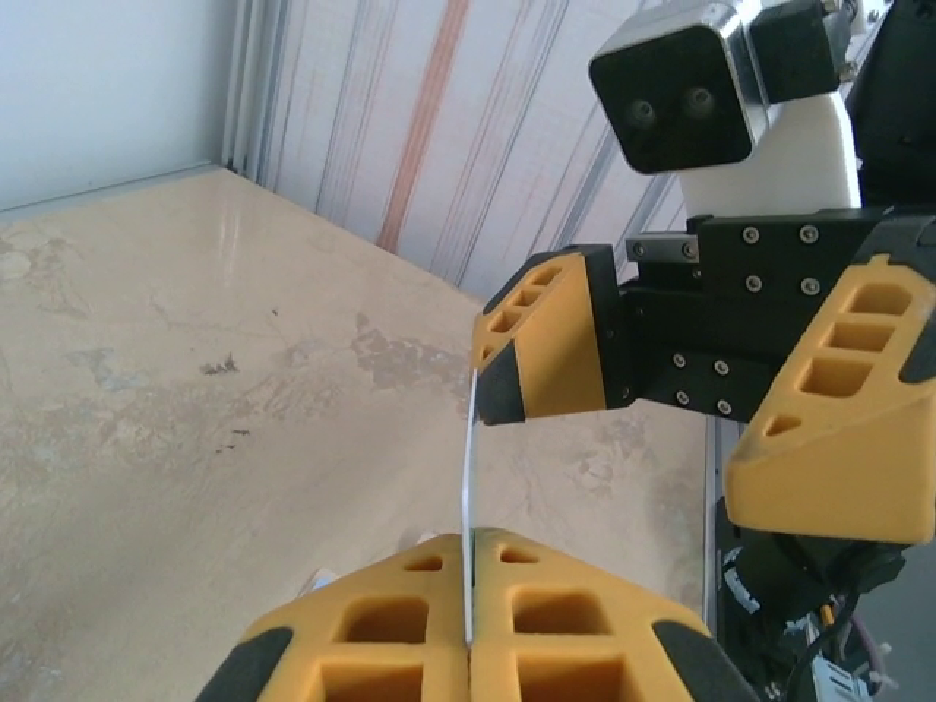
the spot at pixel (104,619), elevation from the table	0.0 in
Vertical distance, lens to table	13.3 in
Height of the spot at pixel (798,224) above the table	12.1 in
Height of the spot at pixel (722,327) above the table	10.6 in
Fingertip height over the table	10.2 in
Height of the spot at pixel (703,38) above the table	13.4 in
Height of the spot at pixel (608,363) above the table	9.3 in
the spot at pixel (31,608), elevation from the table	0.0 in
